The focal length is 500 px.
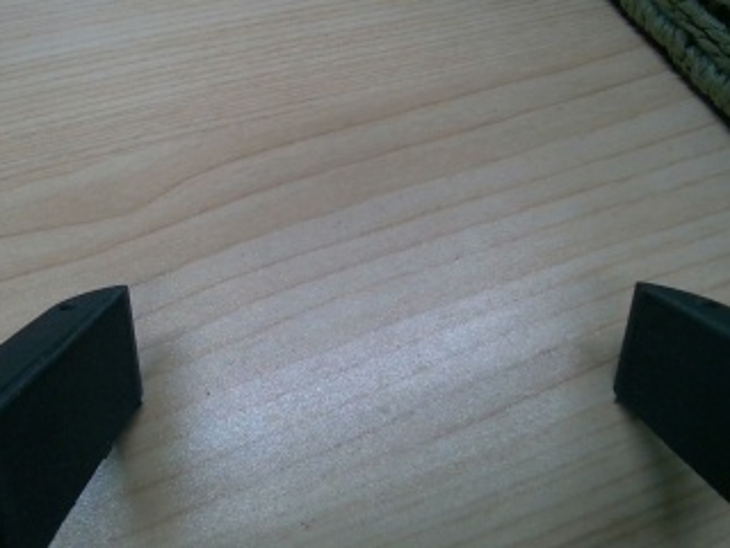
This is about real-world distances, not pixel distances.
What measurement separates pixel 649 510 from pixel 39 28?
19.5cm

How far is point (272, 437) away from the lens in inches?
3.92

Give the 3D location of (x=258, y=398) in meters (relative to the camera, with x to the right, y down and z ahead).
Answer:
(-0.022, 0.026, 0.102)

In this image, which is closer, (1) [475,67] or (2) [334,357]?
(2) [334,357]

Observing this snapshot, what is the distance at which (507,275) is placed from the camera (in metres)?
0.119

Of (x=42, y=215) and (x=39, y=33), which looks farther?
(x=39, y=33)

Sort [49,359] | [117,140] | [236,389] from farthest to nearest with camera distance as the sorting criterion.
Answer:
[117,140]
[236,389]
[49,359]

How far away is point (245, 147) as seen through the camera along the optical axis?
0.128 m

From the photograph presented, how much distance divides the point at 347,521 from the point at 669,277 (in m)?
0.092

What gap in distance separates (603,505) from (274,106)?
0.395 feet

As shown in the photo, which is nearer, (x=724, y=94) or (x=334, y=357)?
(x=334, y=357)

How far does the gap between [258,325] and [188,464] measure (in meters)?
0.032

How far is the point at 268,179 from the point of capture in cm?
12.5

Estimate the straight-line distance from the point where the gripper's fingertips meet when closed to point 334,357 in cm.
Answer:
1.4

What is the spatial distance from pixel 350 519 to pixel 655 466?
0.061 meters

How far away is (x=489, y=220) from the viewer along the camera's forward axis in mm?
125

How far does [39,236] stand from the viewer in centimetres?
11.1

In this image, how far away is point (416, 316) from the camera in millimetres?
113

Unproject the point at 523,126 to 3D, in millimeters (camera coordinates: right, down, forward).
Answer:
(43, -40, 138)

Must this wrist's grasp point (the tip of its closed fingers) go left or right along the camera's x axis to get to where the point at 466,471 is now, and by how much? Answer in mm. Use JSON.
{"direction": "right", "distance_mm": 20}

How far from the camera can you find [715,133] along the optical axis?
0.141 m

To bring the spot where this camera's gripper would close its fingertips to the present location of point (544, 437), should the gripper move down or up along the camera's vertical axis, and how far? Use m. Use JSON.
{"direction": "down", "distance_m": 0.026}

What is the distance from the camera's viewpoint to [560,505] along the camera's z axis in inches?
3.88

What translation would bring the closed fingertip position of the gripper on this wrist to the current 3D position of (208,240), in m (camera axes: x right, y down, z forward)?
(-0.038, -0.015, 0.002)

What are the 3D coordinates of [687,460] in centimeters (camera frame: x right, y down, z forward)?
(4.9, 2.9, 8.0)

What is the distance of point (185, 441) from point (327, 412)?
0.096 feet

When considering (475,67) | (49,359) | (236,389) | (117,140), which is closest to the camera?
(49,359)
